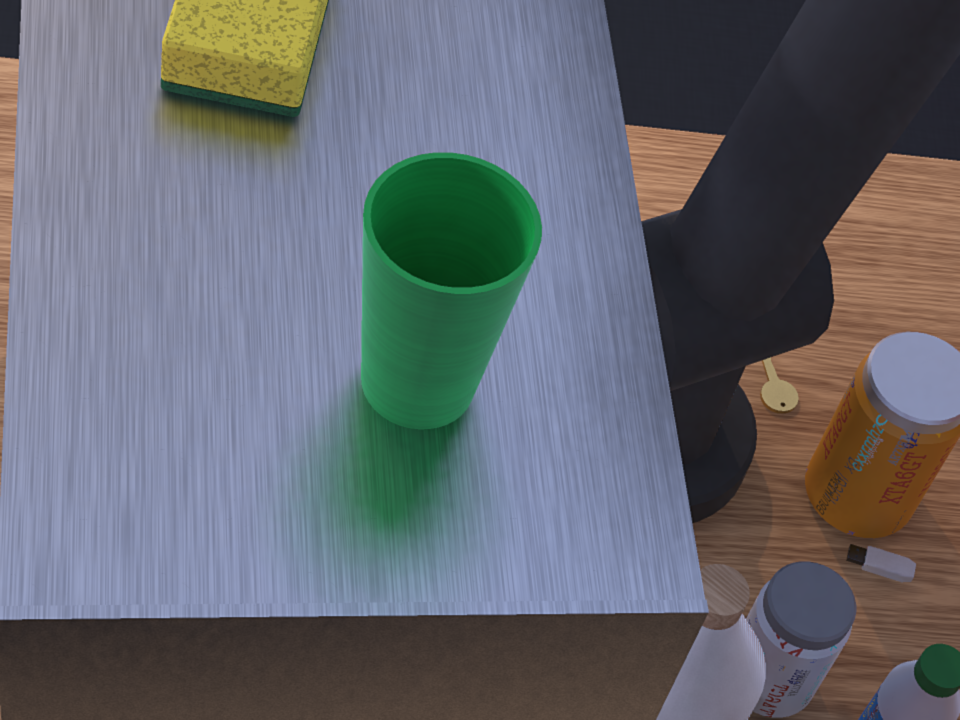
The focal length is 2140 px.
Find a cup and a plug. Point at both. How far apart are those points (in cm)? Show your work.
Cup: at (447, 245), depth ≈ 92.1 cm
Plug: at (882, 563), depth ≈ 148.1 cm
Difference in the image plane ≈ 34.9 cm
Depth difference = 148.1 - 92.1 = 56.0 cm
Distance = √(difference in the image plane² + depth difference²) = √(34.9² + 56.0²) = 66.0 cm
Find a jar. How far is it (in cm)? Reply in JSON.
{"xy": [800, 633], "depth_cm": 132.3}
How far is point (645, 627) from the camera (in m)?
0.915
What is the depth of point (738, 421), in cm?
150.2
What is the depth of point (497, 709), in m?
0.968
